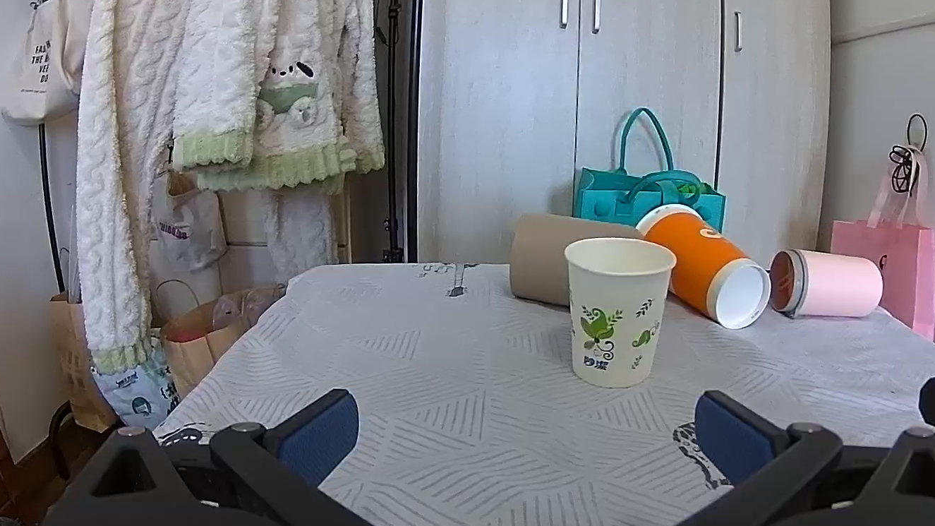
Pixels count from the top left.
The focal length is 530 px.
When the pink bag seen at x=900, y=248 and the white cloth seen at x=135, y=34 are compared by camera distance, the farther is the pink bag.
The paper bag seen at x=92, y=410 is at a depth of 95 cm.
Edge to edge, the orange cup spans 7 cm.
